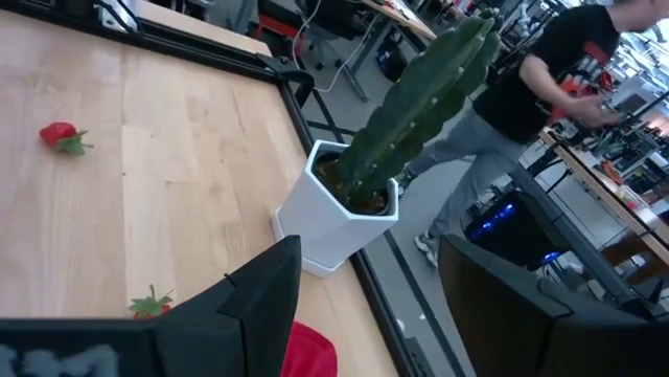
Trimming the picture from its right side, which would disappear sooner: the strawberry @ (61,136) or the cactus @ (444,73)? the cactus
Suppose a toy car drives from the cactus straight to the photo's right side. Does it have to cross the middle of the photo? no
If the strawberry @ (61,136) must leave the photo by the nearest side, which way does it travel, right or left? left
